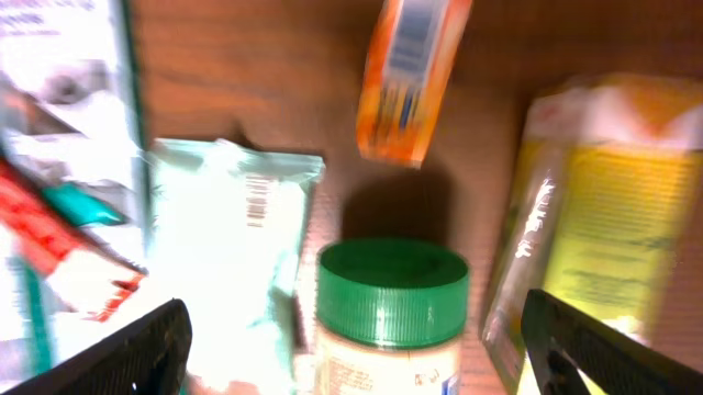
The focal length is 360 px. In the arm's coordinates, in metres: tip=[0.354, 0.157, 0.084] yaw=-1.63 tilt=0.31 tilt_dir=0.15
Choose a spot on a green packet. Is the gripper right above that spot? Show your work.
Green packet: at (233, 191)
Where the gripper would land: (354, 281)
Error right in the picture ≈ -0.058 m
Error up in the picture ≈ 0.028 m
Picture right, in the arm's axes = (cos(yaw), sin(yaw)) = (cos(-1.63), sin(-1.63)) = (-0.059, -0.998)
Picture up, in the arm's axes = (-sin(yaw), cos(yaw)) = (0.998, -0.059)
Move = error right × picture right + error up × picture up = -0.058 × (-0.059, -0.998) + 0.028 × (0.998, -0.059) = (0.031, 0.056) m
Target = tip + move = (0.354, 0.157) + (0.031, 0.056) = (0.385, 0.213) m
Distance to move = √(0.031² + 0.056²) = 0.064 m
Lined up (within 0.02 m)? 0.064 ≥ 0.02, so no
